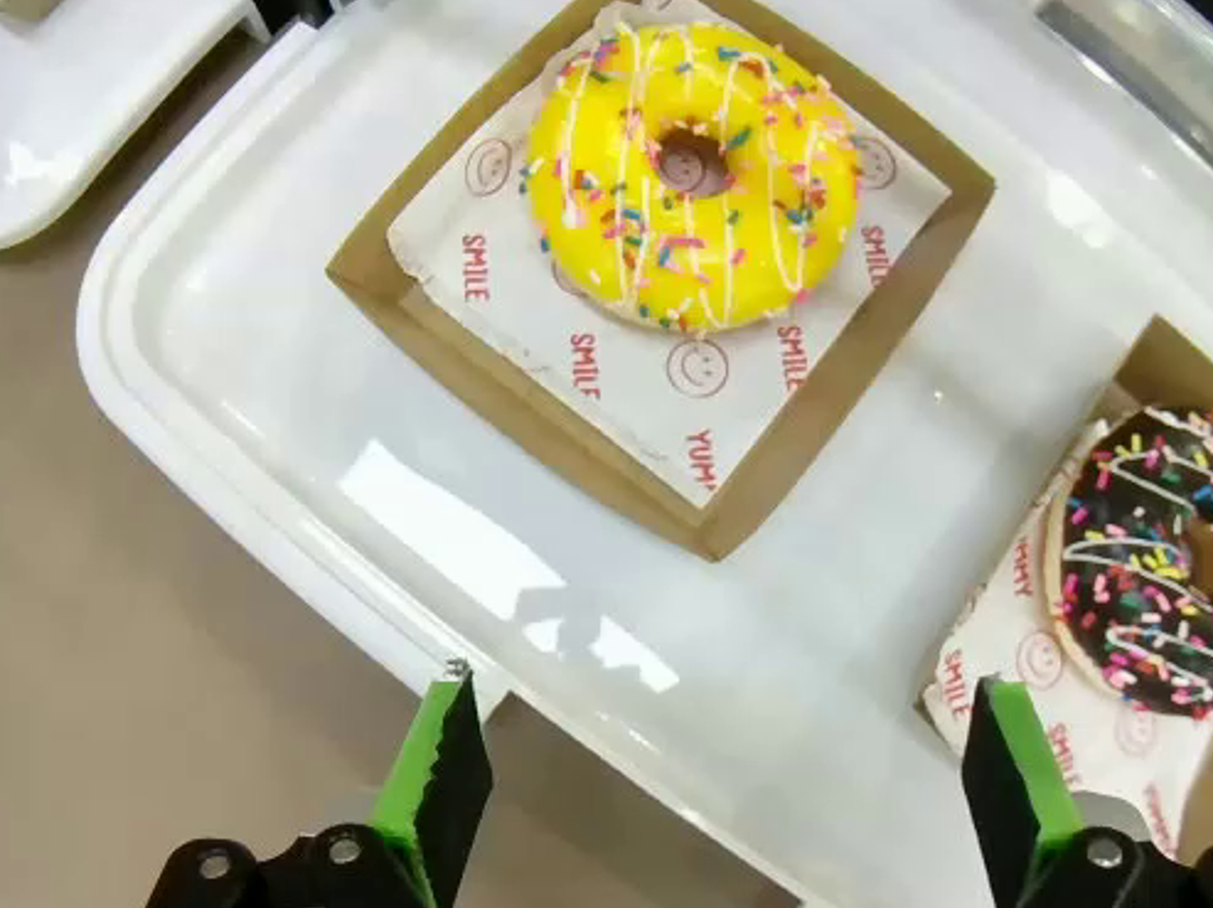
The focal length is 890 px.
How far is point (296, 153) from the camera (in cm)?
24.1
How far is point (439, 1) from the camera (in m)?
0.253
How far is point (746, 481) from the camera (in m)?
0.244
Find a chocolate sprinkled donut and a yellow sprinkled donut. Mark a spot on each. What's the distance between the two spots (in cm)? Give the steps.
Chocolate sprinkled donut: at (1184, 559), depth ≈ 22.6 cm
Yellow sprinkled donut: at (692, 175), depth ≈ 23.8 cm
Offset in the image plane ≈ 17.7 cm
Depth offset = 23.8 − 22.6 = 1.2 cm
Straight-line distance = √(offset in the image plane² + depth offset²) = √(17.7² + 1.2²) = 17.7 cm
